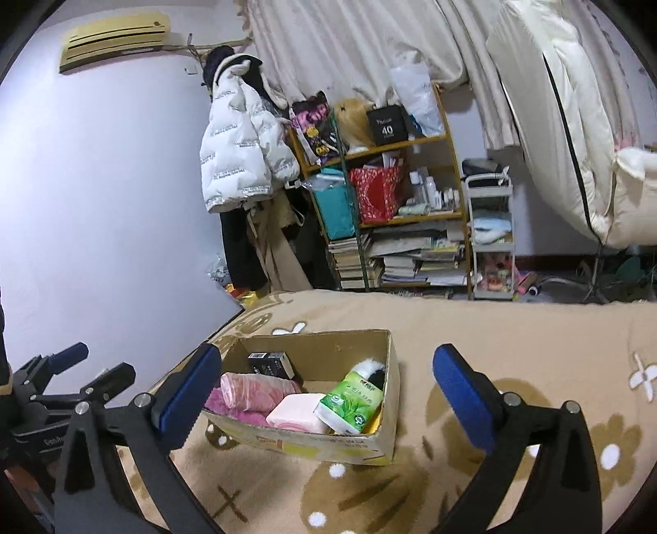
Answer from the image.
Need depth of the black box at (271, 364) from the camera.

36.1 cm from the camera.

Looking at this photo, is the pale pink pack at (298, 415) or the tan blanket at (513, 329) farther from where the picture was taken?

The tan blanket, I'd say.

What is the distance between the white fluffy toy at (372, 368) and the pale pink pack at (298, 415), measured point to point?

Around 12.4 cm.

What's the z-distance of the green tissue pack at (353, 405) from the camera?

The depth is 23.6 cm.

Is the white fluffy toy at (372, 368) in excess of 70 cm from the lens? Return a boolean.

false

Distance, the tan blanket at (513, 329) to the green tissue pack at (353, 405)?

About 32.1 cm.

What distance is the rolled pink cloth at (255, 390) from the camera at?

The rolled pink cloth at (255, 390) sits about 27.2 cm away.

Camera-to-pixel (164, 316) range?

Maybe 112.0 cm.

